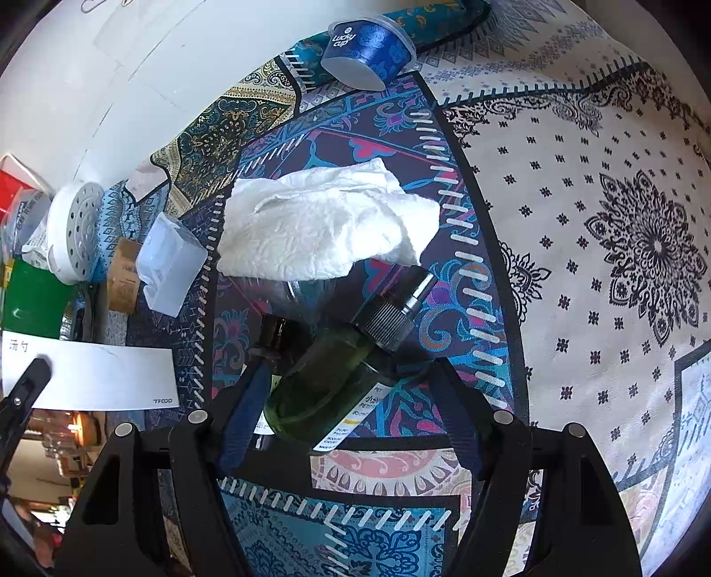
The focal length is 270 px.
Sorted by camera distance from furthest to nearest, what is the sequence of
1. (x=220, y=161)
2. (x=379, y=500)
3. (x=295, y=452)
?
(x=220, y=161) > (x=295, y=452) > (x=379, y=500)

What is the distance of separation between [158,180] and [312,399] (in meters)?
0.420

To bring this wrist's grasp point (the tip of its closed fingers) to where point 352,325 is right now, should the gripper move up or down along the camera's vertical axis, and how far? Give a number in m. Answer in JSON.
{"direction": "up", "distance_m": 0.024}

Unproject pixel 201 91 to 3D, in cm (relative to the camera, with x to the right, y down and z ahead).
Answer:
(-18.1, -25.1, 23.4)

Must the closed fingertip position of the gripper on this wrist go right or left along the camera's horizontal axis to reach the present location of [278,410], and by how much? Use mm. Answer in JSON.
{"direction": "left", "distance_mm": 29}

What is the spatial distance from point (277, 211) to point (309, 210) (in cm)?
1.5

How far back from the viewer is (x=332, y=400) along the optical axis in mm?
98

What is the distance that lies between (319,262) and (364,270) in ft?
0.180

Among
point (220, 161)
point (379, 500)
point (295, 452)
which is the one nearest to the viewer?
point (379, 500)

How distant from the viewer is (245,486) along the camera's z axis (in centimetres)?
14.2

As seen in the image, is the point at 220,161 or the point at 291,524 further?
the point at 220,161

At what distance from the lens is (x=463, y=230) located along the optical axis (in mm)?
129

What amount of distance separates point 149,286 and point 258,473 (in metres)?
0.200

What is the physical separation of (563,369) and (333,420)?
0.336 feet

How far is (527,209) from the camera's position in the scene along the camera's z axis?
0.115 meters

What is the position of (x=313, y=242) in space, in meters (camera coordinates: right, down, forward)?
(-0.012, -0.019, 0.098)

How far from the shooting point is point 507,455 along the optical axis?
5.5 cm

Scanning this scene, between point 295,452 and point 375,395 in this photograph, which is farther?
point 295,452

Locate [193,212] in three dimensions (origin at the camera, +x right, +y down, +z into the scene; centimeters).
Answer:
(-17.2, -9.0, 26.1)

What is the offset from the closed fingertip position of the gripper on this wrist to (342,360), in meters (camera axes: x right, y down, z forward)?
(-0.003, -0.012, -0.030)

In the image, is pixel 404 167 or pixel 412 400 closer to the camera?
pixel 412 400

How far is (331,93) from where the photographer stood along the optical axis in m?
0.215

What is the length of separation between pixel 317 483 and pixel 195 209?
28.4cm

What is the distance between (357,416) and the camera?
0.101m

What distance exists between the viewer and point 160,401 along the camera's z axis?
16.2 centimetres

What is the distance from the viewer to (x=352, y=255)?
0.322 feet

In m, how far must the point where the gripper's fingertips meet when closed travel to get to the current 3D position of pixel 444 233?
0.083
